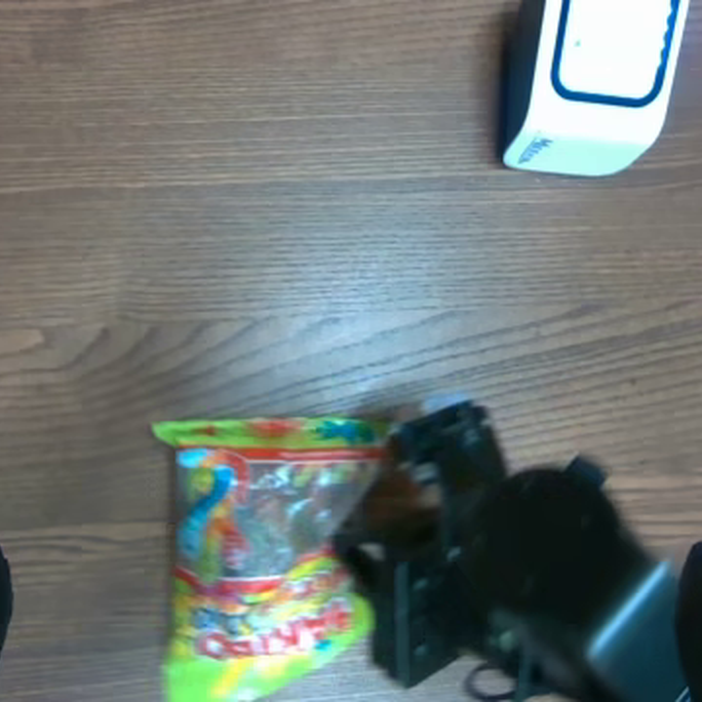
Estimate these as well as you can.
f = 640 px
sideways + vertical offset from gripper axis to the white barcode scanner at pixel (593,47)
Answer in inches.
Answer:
6.1 in right; 2.8 in up.
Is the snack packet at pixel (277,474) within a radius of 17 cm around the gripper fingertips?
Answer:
No.
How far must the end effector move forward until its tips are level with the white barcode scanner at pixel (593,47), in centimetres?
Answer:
34.7 cm.
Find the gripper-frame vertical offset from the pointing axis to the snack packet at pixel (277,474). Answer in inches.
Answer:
6.3 in down.
